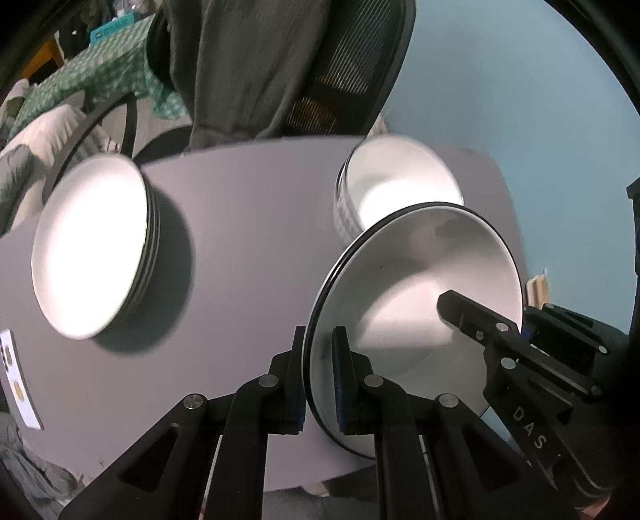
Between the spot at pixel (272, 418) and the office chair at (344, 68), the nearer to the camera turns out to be the spot at pixel (272, 418).
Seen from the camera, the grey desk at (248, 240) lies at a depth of 21.1cm.
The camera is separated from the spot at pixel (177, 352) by 18.4cm.
